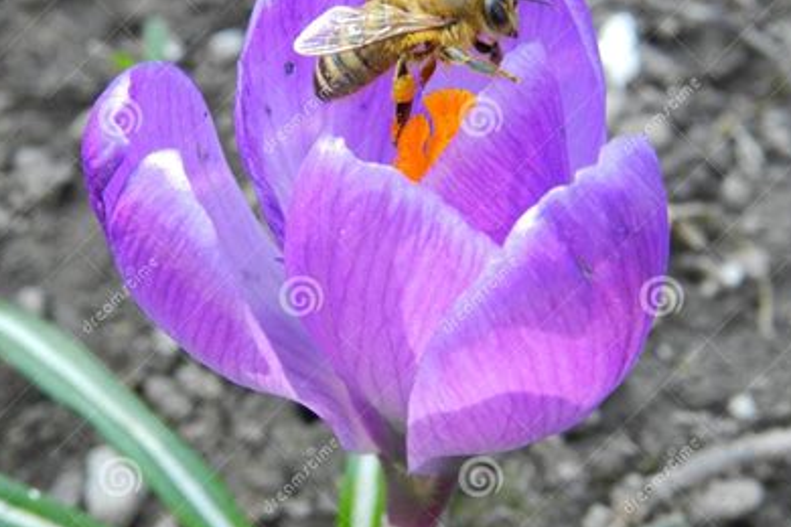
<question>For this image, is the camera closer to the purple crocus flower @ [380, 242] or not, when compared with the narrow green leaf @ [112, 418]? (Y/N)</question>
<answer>Y.</answer>
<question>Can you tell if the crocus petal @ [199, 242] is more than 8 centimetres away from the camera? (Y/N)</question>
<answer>Y.</answer>
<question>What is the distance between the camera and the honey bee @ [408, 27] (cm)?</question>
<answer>~13.2 centimetres.</answer>
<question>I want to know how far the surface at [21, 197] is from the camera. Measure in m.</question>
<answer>~0.191 metres.</answer>
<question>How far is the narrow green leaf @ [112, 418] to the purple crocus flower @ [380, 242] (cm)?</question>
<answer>~4.8 centimetres.</answer>
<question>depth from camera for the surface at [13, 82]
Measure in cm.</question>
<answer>~19.8 centimetres.</answer>
